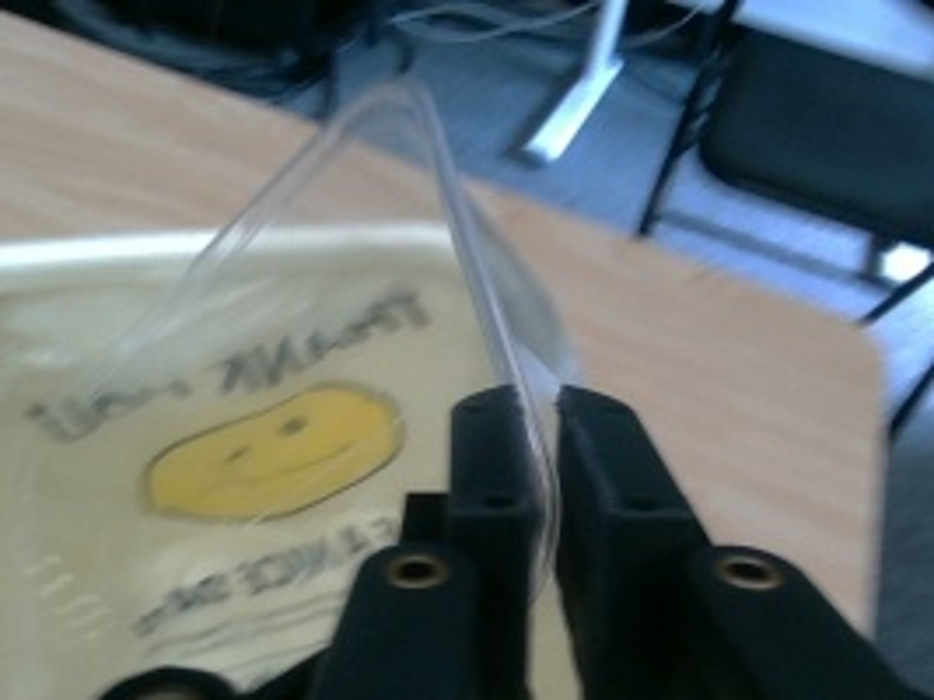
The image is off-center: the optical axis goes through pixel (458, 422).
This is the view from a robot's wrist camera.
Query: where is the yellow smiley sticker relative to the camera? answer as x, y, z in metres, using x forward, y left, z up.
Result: (0.266, 0.064, -0.015)
